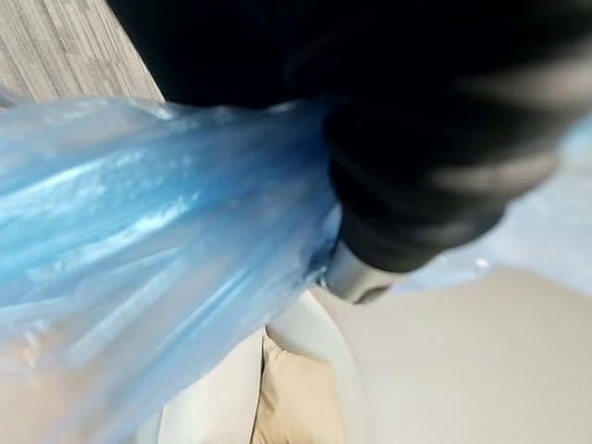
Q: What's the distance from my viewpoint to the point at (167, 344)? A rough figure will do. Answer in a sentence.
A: The point at (167, 344) sits 0.13 meters from the camera.
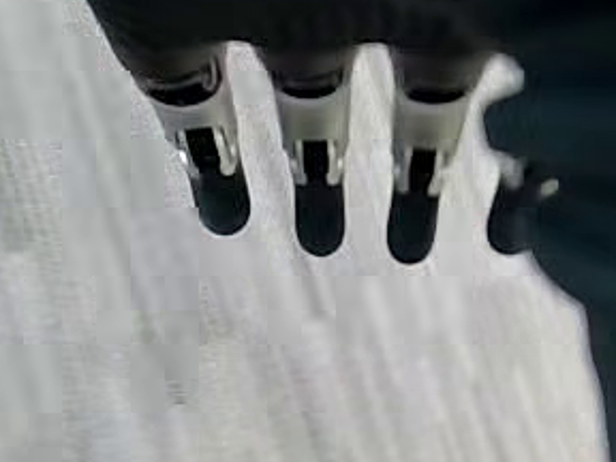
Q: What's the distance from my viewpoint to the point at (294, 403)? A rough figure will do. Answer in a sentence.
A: The point at (294, 403) sits 0.76 meters from the camera.
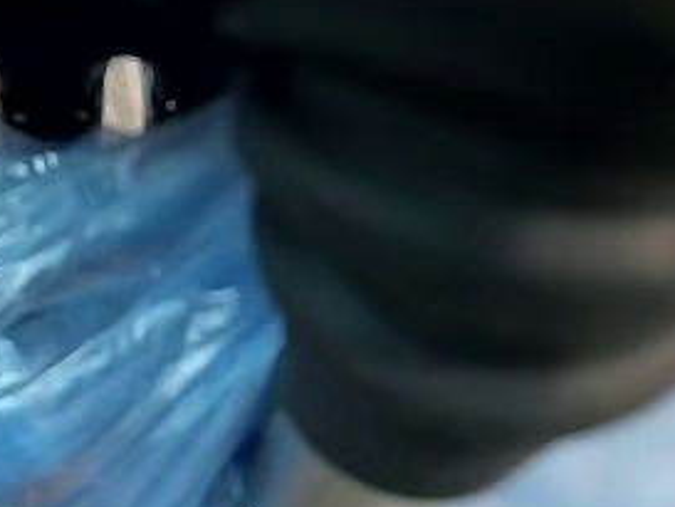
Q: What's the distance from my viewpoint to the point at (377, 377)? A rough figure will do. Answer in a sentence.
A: The point at (377, 377) sits 0.07 meters from the camera.
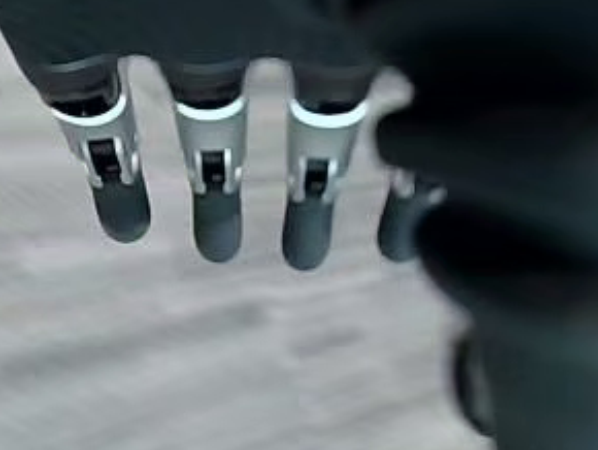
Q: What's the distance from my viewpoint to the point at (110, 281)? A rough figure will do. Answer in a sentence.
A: The point at (110, 281) sits 0.61 meters from the camera.
